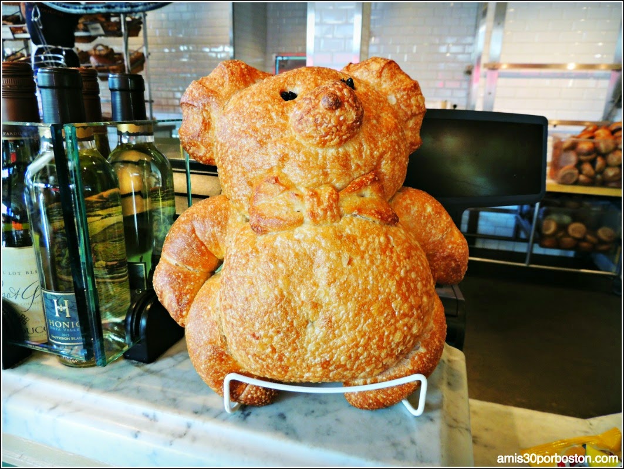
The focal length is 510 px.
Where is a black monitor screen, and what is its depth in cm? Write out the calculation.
Location: (479, 158)
Endpoints: (410, 158), (545, 158)
Apparent size = 545 - 410 = 135 px
Actual size ~ 16.4 cm
Distance = focal length * actual size / apparent size = 510 * 16.4 / 135 = 62.0 cm
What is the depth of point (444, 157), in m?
0.62
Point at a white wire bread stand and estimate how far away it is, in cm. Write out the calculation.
Location: (326, 390)
Endpoints: (223, 388), (425, 391)
Apparent size = sqrt((425 - 223)**2 + (391 - 388)**2) = 202 px
Actual size ~ 18.4 cm
Distance = focal length * actual size / apparent size = 510 * 18.4 / 202 = 46.5 cm
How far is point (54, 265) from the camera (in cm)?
52.8
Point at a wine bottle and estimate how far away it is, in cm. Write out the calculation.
Location: (98, 229)
Endpoints: (56, 67), (93, 364)
Apparent size = sqrt((93 - 56)**2 + (364 - 67)**2) = 299 px
Actual size ~ 31.1 cm
Distance = focal length * actual size / apparent size = 510 * 31.1 / 299 = 53.0 cm
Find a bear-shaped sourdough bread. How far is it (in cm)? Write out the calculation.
Location: (308, 235)
Endpoints: (296, 70), (320, 379)
Apparent size = sqrt((320 - 296)**2 + (379 - 70)**2) = 310 px
Actual size ~ 26.6 cm
Distance = focal length * actual size / apparent size = 510 * 26.6 / 310 = 43.8 cm
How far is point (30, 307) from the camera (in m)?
0.56
